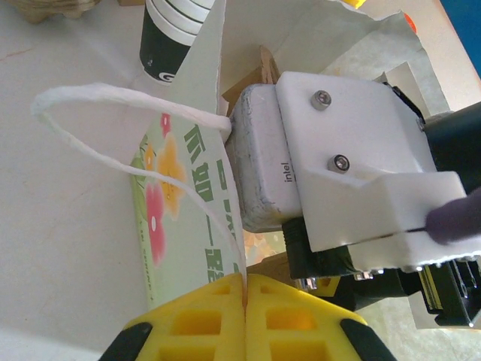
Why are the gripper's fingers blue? They're yellow, not blue.
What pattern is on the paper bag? pink and yellow flowers
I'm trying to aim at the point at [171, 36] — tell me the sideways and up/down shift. 7.2cm to the left, 7.4cm up.
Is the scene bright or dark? Bright
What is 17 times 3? It's 51.
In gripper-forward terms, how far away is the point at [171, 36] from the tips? 25.3cm.
